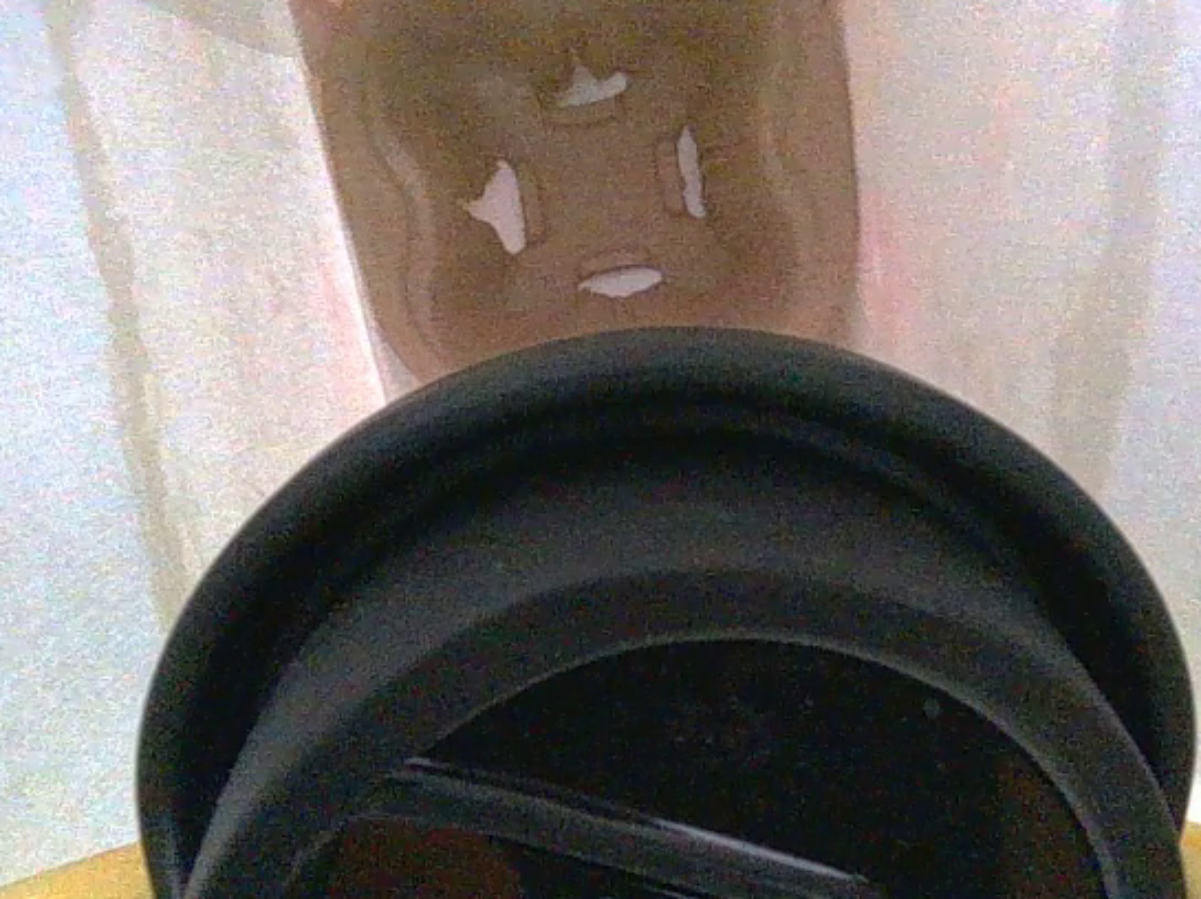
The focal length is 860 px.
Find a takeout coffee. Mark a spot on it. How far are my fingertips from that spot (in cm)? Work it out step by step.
Where the fingertips would meet: at (669, 849), depth ≈ 9.3 cm
Takeout coffee: at (675, 545), depth ≈ 5.1 cm
Forward = object depth − fingertip depth = 5.1 − 9.3 = -4.2 cm
Right of the fingertips ≈ 0.0 cm
Down from the fingertips ≈ -3.4 cm
Straight-line distance = √(forward² + right² + down²) = √((-4.2)² + 0.0² + (-3.4)²) = 5.4 cm
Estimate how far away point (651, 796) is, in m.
0.060
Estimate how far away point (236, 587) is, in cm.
6.3
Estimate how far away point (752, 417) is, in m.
0.061
